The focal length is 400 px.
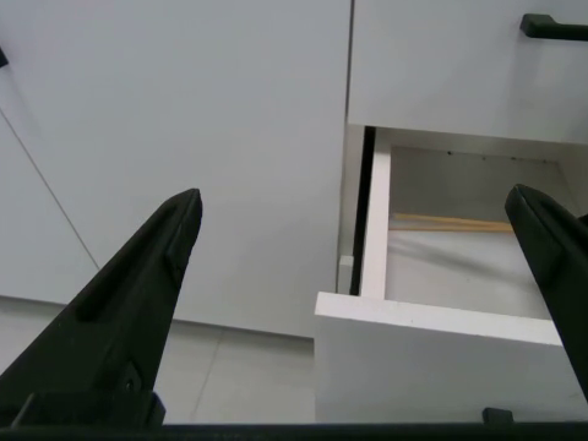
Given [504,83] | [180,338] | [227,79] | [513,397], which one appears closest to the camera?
[513,397]

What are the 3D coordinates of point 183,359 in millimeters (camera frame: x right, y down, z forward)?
(-199, 253, 743)

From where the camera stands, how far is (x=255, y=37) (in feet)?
1.20

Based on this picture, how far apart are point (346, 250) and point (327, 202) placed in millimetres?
84

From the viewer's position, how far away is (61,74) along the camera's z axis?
0.43 metres

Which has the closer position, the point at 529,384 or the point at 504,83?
the point at 529,384

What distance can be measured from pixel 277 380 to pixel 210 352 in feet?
0.45

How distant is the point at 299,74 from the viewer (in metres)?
0.38

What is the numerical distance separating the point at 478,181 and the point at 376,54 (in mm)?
333

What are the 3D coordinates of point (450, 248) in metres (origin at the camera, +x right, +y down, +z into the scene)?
(0.205, 0.037, 0.512)

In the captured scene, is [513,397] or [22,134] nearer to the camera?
[513,397]

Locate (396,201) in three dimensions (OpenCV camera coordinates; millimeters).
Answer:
(148, -27, 574)

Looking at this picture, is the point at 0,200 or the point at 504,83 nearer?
the point at 504,83

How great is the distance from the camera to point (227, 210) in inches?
20.40

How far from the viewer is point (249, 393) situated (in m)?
0.69

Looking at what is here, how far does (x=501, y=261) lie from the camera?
0.49 metres

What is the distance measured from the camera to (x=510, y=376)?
266 millimetres

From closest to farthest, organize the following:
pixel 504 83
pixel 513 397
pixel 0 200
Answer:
pixel 513 397
pixel 504 83
pixel 0 200

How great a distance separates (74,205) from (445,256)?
49.8 cm

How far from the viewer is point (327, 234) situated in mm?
513

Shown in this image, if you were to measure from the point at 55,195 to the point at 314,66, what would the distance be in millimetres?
398

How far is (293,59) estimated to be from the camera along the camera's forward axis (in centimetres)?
37.2

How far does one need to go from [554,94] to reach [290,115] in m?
0.25
